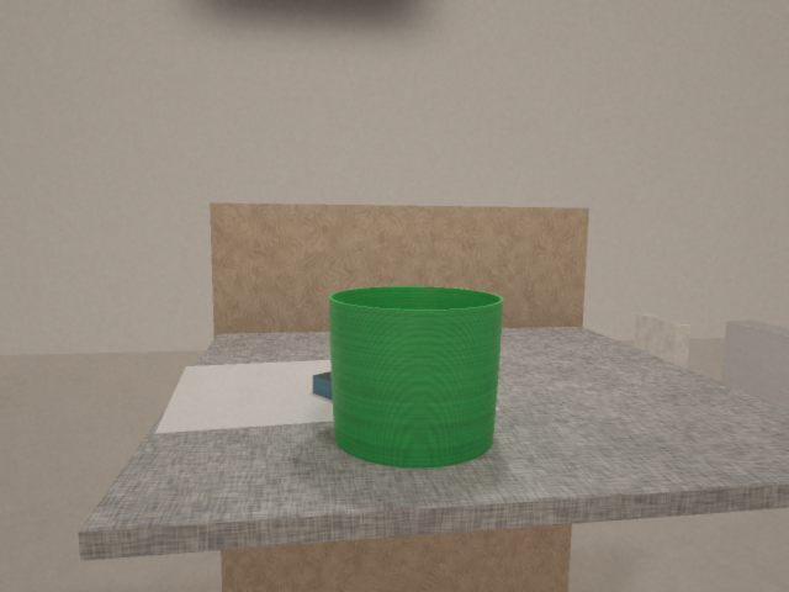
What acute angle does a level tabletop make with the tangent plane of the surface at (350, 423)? ~87°
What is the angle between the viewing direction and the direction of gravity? ~82°
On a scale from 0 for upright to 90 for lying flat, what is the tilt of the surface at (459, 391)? ~2°
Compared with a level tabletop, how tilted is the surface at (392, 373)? ~88°
